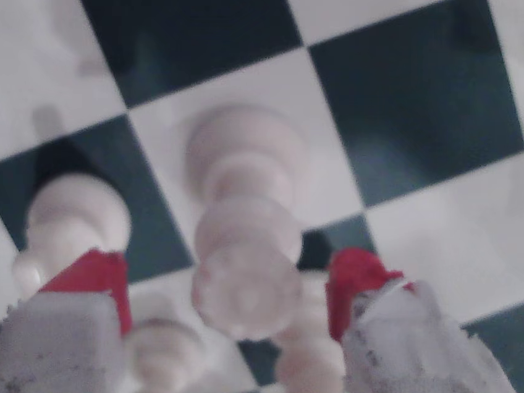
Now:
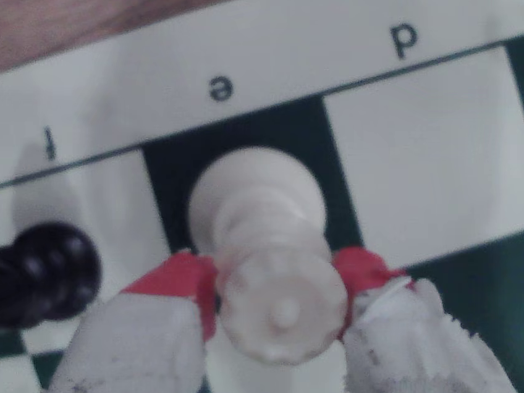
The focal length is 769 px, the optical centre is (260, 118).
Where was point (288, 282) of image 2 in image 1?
moved
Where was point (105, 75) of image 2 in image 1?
out of view
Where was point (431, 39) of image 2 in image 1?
out of view
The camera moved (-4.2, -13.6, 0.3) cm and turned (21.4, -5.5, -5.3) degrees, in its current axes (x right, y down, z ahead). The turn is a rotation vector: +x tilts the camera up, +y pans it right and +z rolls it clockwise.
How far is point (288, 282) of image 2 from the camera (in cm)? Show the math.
Same point in image 1: it moved, so can't triangulate
Depth by eye ≈ 10.4 cm
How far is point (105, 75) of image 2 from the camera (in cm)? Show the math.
Same point in image 1: out of view, so can't triangulate
Depth by eye ≈ 15.5 cm
